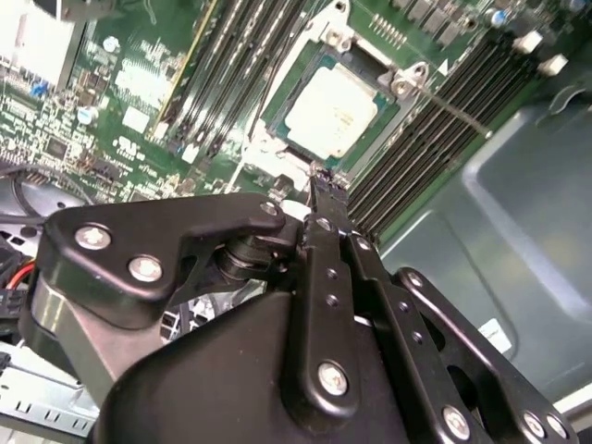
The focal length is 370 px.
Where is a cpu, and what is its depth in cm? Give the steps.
Position in the image: (332, 109)
Edges: (306, 149), (356, 79)
Size in pixels = sqrt((356 - 306)^2 + (149 - 79)^2) = 86 px
Real size: about 4.8 cm
Depth = focal length * real size / size in pixels = 370 * 4.8 / 86 = 20.7 cm
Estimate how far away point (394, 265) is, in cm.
25.0
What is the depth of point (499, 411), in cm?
8.5
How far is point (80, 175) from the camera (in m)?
0.240
